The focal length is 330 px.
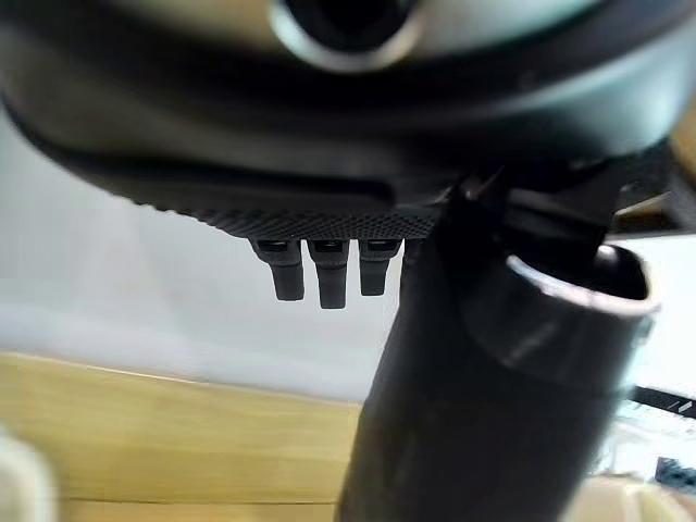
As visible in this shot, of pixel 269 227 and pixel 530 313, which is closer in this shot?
pixel 530 313

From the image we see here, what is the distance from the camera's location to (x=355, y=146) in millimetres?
51

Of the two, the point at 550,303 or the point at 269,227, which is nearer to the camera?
the point at 550,303

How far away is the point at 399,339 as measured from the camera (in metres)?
0.07

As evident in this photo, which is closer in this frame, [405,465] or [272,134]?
[272,134]

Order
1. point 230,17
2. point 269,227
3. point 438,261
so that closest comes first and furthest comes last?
point 230,17 → point 438,261 → point 269,227

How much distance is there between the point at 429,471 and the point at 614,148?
0.07 m

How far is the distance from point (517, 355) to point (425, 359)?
0.053 feet

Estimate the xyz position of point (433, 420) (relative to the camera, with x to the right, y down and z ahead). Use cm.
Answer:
(1.4, 2.8, 6.4)

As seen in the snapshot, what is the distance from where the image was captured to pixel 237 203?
6.4 centimetres

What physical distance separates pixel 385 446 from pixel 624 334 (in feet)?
0.17

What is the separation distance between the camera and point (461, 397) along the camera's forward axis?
0.06 metres

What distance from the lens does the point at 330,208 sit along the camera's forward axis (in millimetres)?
66

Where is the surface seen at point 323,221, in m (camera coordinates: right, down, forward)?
(-0.010, -0.014, 0.082)

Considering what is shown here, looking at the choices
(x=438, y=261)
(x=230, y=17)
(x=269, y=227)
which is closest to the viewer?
(x=230, y=17)

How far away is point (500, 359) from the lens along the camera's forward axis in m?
0.06

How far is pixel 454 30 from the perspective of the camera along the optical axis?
40mm

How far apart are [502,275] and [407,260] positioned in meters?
0.07

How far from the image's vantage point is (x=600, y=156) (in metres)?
0.05

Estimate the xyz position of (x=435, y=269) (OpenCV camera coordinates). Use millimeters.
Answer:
(14, -1, 61)

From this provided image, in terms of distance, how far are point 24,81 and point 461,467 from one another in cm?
9.2

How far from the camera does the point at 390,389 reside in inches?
2.84
